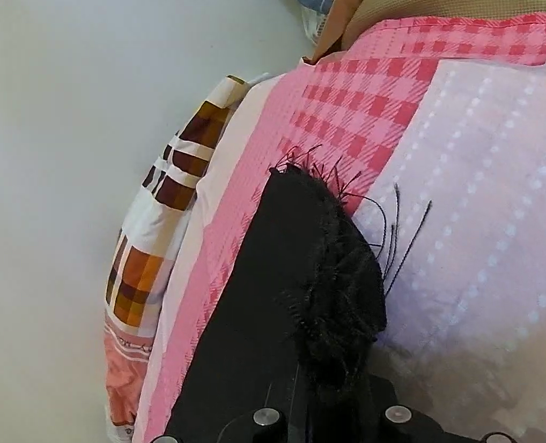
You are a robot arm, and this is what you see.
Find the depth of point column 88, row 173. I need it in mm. roughly 666 mm
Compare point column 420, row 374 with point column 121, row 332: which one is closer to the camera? point column 420, row 374
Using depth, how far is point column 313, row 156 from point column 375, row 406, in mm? roughly 159 mm
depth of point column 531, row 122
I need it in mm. roughly 77 mm
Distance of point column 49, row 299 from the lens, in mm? roughly 719 mm
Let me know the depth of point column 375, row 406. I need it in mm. roughly 74 mm
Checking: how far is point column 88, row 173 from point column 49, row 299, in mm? roughly 353 mm
